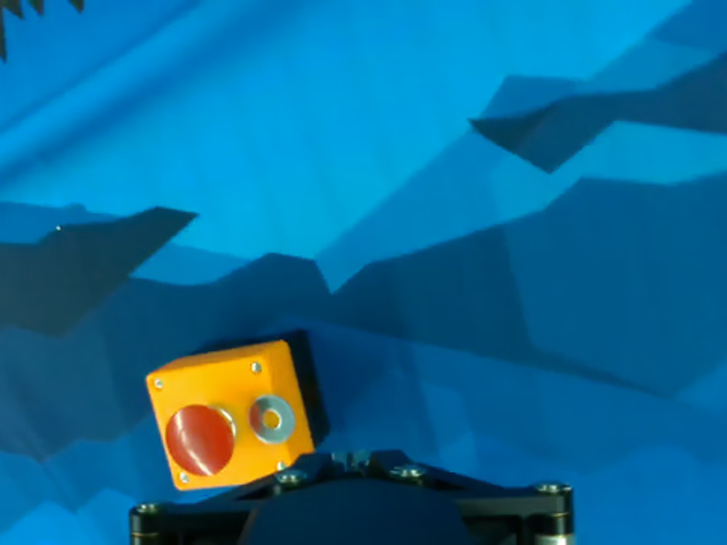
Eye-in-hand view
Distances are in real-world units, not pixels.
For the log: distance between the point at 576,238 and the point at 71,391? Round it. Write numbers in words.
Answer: thirty-seven centimetres
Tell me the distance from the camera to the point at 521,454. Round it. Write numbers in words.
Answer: forty-one centimetres
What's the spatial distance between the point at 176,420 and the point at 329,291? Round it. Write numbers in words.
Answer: twelve centimetres
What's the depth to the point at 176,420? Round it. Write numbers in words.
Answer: thirty-seven centimetres
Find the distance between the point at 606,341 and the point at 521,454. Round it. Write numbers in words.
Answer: nine centimetres
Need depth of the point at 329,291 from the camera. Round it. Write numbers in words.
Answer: forty-three centimetres
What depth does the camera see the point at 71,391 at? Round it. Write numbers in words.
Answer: fifty centimetres
